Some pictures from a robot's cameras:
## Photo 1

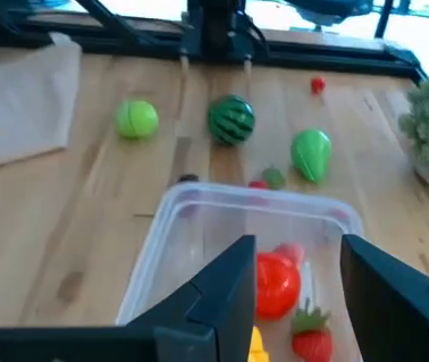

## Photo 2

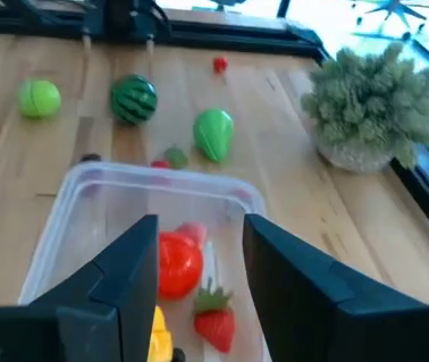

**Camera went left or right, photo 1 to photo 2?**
Right

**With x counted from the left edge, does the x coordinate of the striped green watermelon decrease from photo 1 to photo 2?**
Yes

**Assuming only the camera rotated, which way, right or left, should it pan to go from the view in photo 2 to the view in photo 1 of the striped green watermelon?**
Left

